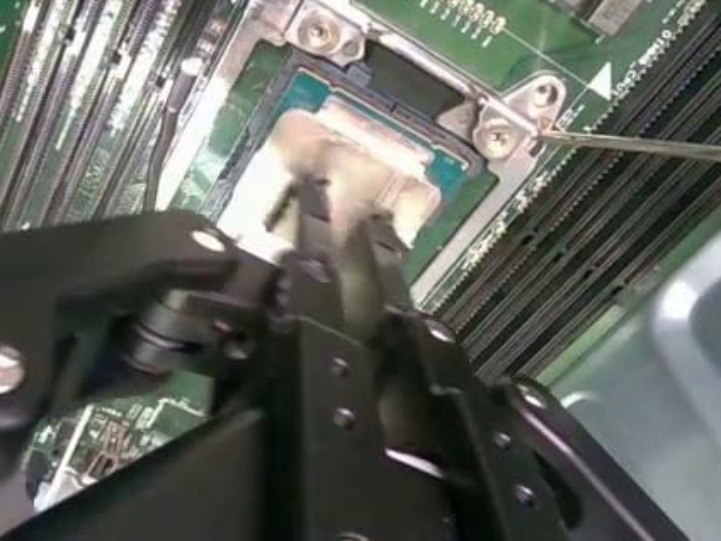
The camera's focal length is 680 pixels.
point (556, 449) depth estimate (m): 0.110
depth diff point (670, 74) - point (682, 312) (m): -0.033
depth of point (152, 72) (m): 0.143
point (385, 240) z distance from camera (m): 0.153
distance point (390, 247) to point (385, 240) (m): 0.002
